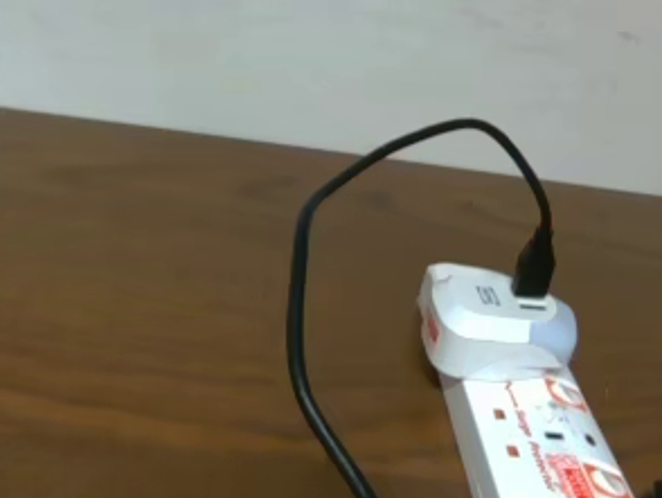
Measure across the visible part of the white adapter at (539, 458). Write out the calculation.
Physical size ≈ 6.3 cm
Edge pixels: (471, 484), (602, 435)
Size in pixels = √((602 - 471)² + (484 - 435)²) = 140 px
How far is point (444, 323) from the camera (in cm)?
34.2
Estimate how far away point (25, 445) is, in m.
0.306
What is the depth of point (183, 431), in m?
0.323
